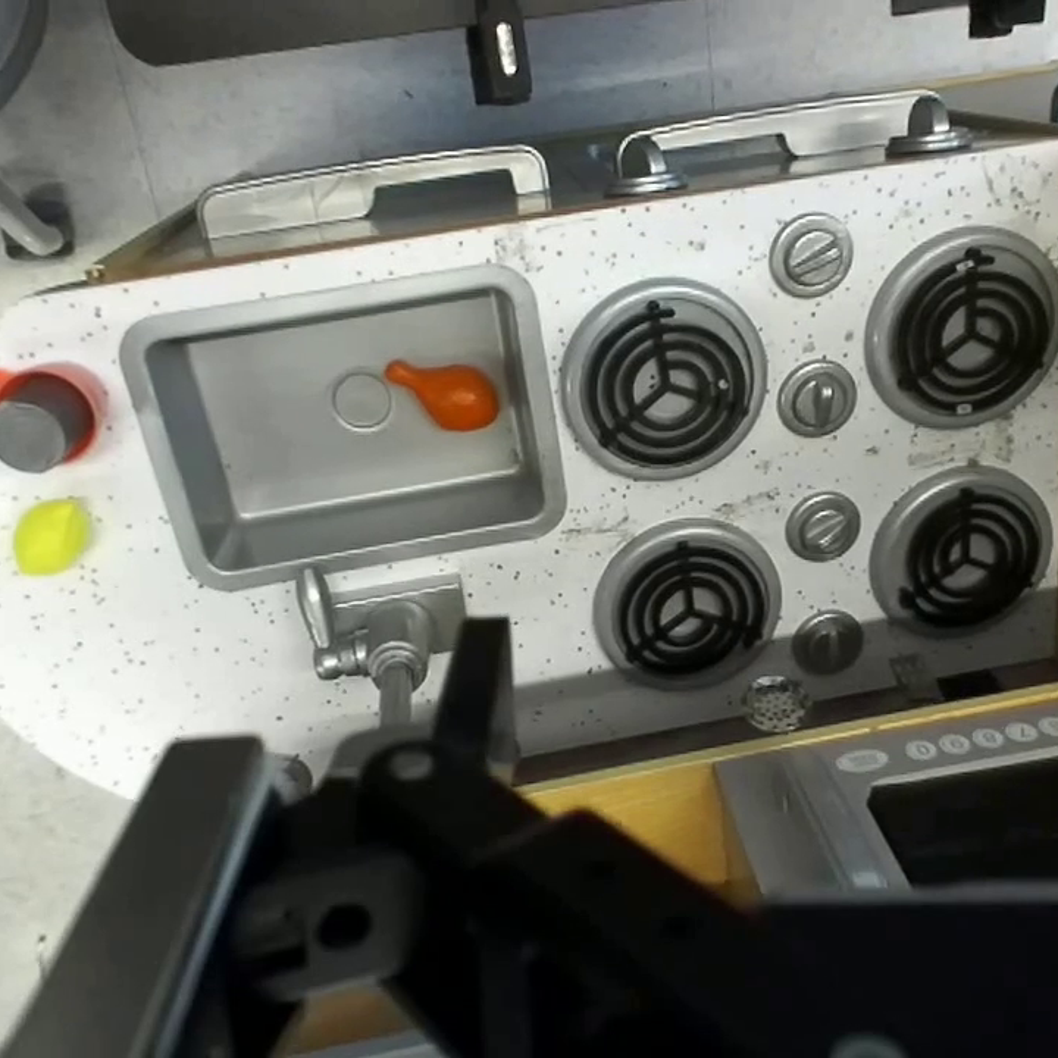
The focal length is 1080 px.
For the yellow lemon, the width is 5 cm.
The stove lies at roughly 71 cm from the camera.
The estimated depth of the gray sink from the camera is 76 cm.
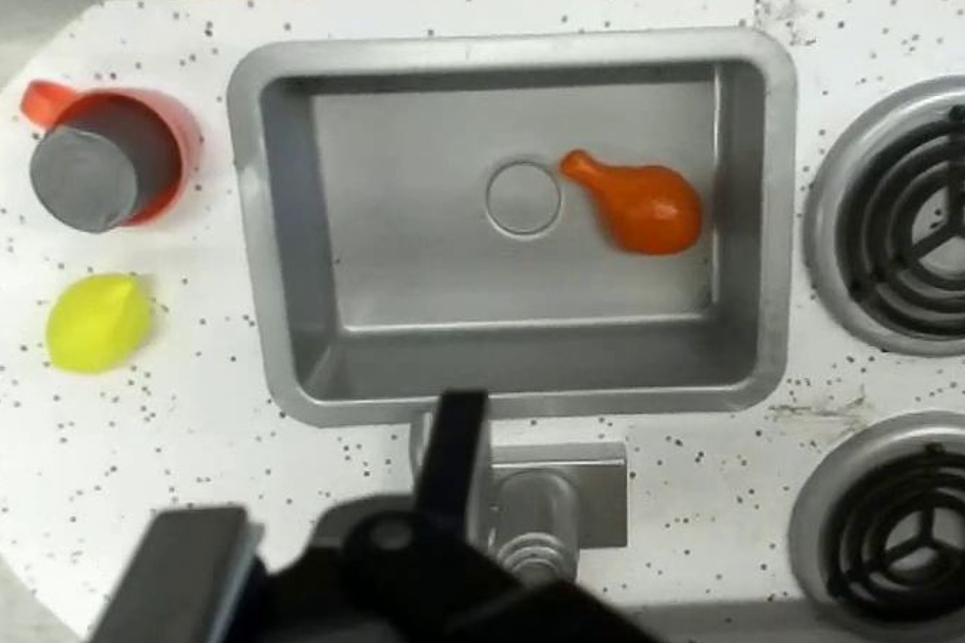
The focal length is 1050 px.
For the sink, the width is 17 cm.
The sink lies at roughly 57 cm from the camera.
The estimated depth of the drumstick from the camera is 51 cm.
